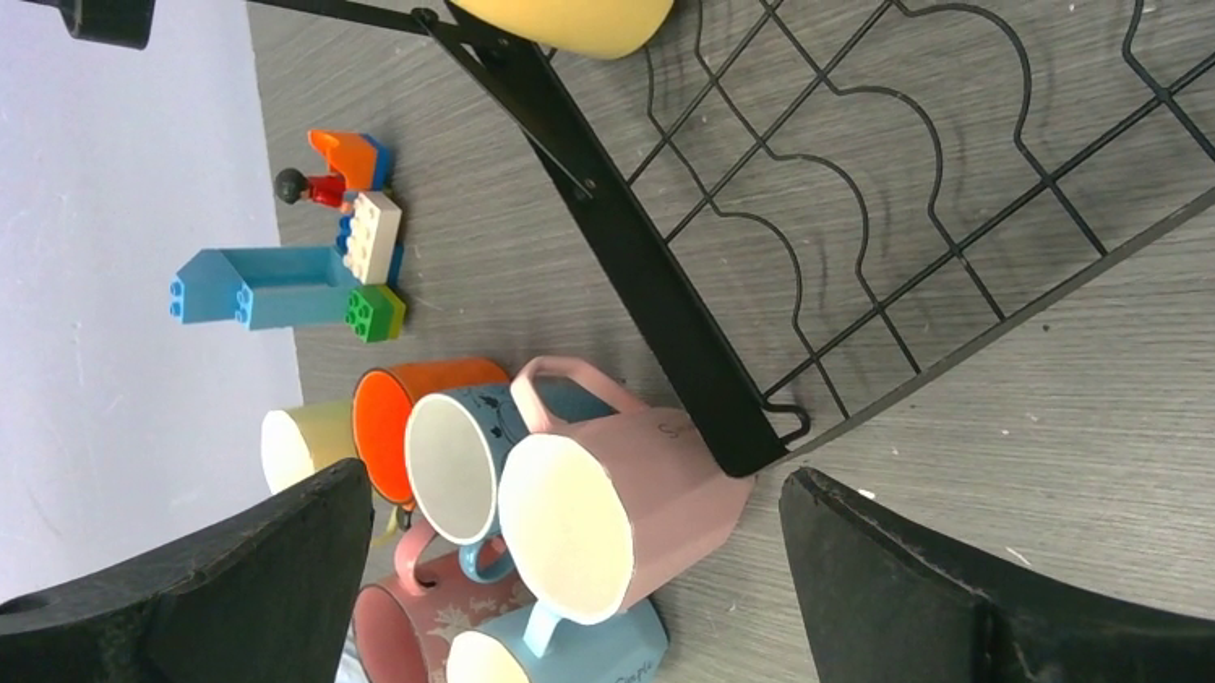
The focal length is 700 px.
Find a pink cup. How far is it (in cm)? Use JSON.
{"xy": [618, 498], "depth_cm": 27.5}
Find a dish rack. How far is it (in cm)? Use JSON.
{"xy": [747, 409], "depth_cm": 31.6}
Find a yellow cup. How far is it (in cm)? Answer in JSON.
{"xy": [599, 39], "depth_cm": 32.0}
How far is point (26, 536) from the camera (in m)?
0.636
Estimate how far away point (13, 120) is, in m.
0.613
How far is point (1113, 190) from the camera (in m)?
0.240
